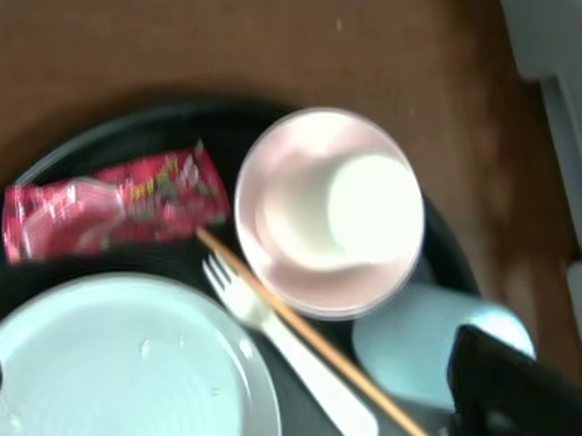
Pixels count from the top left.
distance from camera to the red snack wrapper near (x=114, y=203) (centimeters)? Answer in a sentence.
The distance from the camera to the red snack wrapper near (x=114, y=203) is 29.1 cm.
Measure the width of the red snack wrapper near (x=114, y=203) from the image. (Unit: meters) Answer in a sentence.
The physical width of the red snack wrapper near (x=114, y=203) comes out to 0.048 m.
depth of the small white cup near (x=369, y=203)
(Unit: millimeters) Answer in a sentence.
The z-distance from the camera to the small white cup near (x=369, y=203) is 250 mm.
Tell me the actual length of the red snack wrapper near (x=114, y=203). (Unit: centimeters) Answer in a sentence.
The physical length of the red snack wrapper near (x=114, y=203) comes to roughly 13.0 cm.
